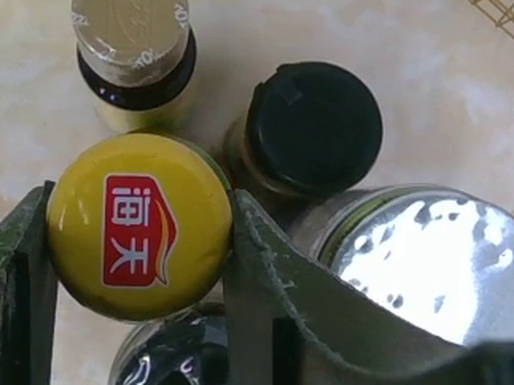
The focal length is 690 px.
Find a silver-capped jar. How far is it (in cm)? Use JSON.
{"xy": [422, 245], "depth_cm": 15.9}
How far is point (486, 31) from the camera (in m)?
0.319
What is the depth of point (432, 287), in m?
0.157
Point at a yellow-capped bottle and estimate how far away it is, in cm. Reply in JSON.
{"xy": [140, 210], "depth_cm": 12.0}
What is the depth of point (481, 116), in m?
0.314
